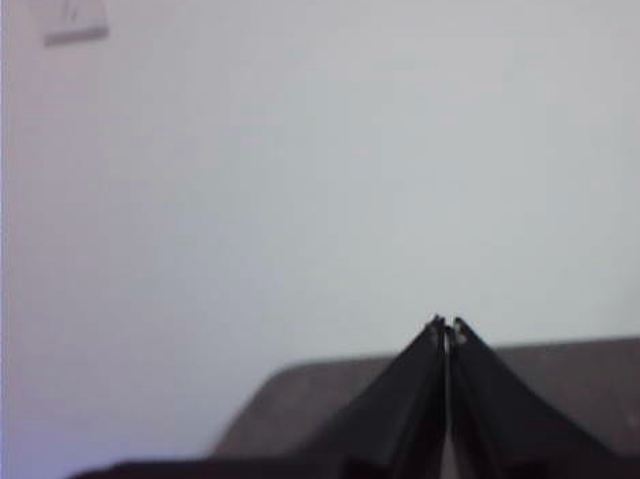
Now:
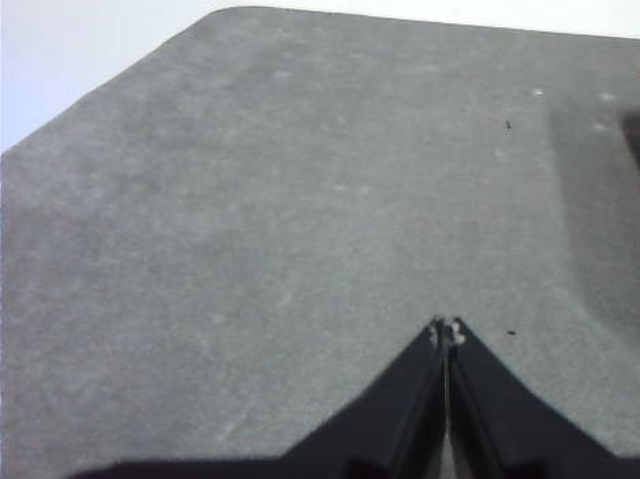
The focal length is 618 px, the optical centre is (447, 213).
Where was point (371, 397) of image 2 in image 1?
on the gripper
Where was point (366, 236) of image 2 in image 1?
out of view
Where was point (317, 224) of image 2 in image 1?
out of view
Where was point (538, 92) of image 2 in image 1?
hidden
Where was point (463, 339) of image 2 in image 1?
on the gripper
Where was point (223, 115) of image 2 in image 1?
out of view
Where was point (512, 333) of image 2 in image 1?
out of view
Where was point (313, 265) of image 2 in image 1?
out of view
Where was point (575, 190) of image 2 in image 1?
out of view
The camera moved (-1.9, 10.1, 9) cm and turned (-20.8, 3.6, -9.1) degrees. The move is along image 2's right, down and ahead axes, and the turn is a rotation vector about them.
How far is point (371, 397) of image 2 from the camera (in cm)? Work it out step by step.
Same point in image 1: it moves with the camera, so can't triangulate
Estimated depth: about 9.5 cm
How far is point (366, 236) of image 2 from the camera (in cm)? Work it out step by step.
Same point in image 1: out of view, so can't triangulate
Estimated depth: about 35.3 cm
